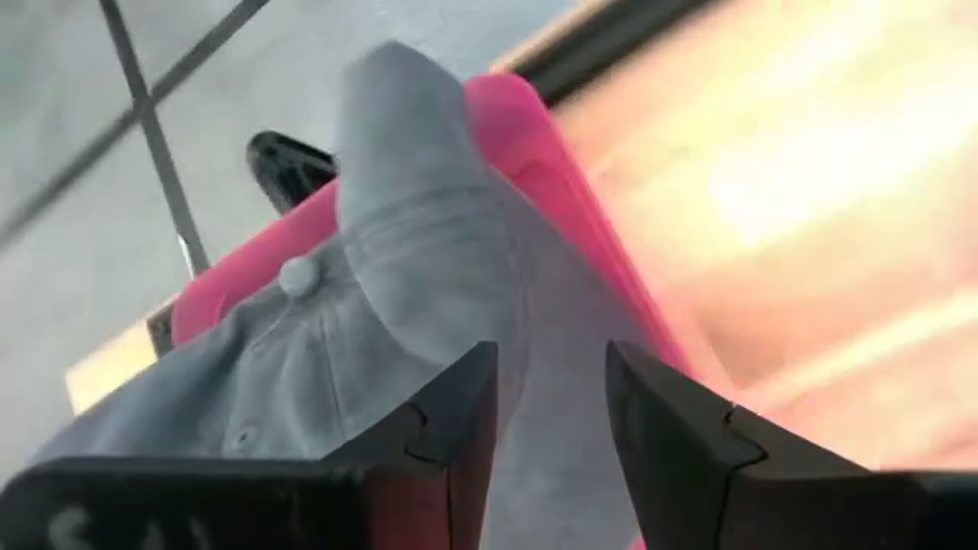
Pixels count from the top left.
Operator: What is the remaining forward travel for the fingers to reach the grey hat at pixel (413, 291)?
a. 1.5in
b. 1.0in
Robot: a. 1.5in
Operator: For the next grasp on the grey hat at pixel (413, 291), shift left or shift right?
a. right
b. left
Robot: b. left
